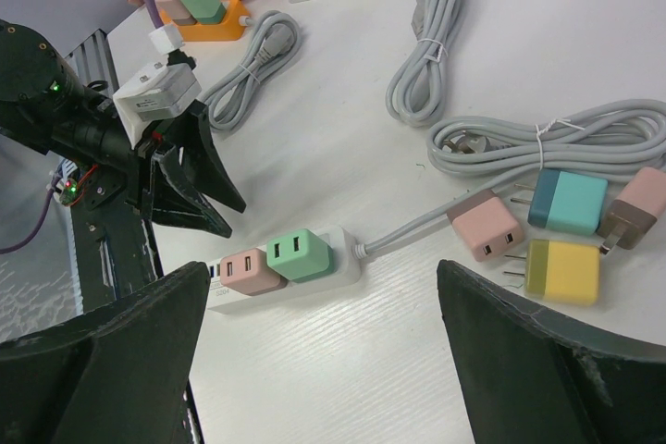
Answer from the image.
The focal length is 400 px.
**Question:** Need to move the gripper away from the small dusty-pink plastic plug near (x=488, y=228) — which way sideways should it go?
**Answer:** Left

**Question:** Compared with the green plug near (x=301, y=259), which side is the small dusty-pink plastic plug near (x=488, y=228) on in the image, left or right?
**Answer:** Right

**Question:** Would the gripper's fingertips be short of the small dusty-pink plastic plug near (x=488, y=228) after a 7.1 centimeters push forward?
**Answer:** Yes

